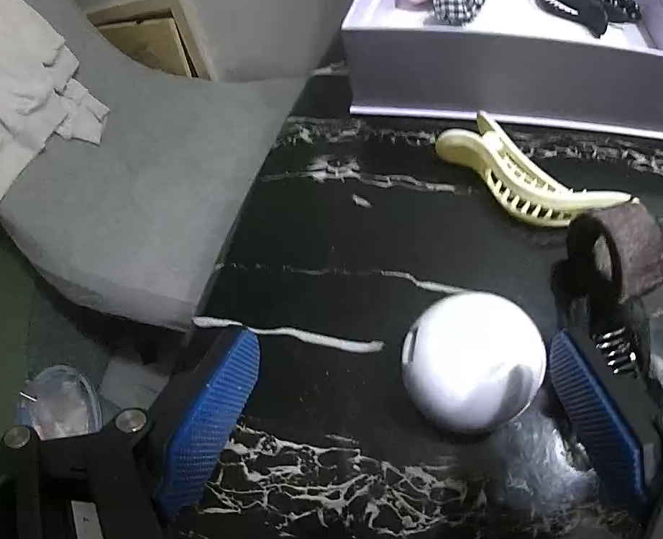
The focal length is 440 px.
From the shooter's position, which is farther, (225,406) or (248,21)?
(248,21)

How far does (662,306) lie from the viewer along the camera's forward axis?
0.156 m

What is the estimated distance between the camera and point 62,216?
608 mm

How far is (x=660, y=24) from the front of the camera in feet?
0.727

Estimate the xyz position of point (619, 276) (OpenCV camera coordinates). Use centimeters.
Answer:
(10.2, 0.6, 13.4)

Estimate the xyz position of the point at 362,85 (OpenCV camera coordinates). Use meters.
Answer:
(0.015, -0.104, 0.236)

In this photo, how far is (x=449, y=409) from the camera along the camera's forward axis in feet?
0.437

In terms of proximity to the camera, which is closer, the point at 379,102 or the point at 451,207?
the point at 451,207

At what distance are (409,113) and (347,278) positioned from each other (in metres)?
0.110

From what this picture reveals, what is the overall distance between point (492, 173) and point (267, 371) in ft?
0.455

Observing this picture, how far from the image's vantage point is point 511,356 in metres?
0.134

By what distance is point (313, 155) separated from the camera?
244mm

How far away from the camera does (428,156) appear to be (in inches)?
8.90

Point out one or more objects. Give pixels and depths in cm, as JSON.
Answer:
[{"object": "black marble tabletop", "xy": [349, 537], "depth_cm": 14.4}, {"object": "glossy white ball", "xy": [473, 363], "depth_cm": 13.4}]

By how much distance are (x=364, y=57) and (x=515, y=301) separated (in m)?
0.148

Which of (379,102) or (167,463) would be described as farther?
(379,102)

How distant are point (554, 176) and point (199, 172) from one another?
0.570 metres

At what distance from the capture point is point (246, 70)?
32.38 inches
